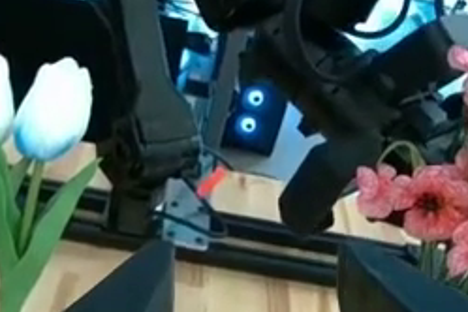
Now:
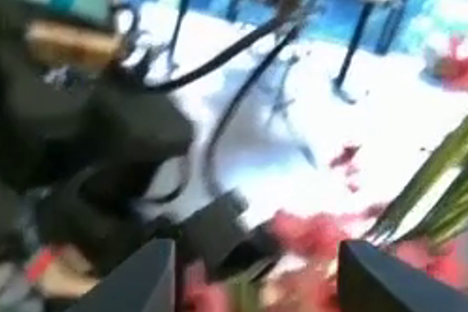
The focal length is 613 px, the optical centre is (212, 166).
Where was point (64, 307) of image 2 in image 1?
[231, 224]
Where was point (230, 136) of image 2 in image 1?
hidden
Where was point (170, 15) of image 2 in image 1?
out of view
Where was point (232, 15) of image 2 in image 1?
out of view
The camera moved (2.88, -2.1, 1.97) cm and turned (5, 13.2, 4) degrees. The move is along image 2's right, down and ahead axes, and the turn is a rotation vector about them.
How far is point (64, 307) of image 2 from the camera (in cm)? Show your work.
In image 1: (231, 224)
Lens distortion: small
Corrected for the turn = (231, 224) rotated by (-5, -13.2, -4) degrees = (94, 284)
Parallax in x = 94 - 64 = 30 px
Pixels from centre = 94 - 212 = -118 px
Depth = (focal length * move right - pixels from centre * move ahead) / parallax = (613 * 2.88 - (-118) * 1.97) / 30 = (1765.44 - (-232.46)) / 30 = 1997.9 / 30 = 66.6 cm
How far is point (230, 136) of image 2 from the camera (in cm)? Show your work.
In image 1: hidden, so can't triangulate
Depth ≈ 332.3 cm
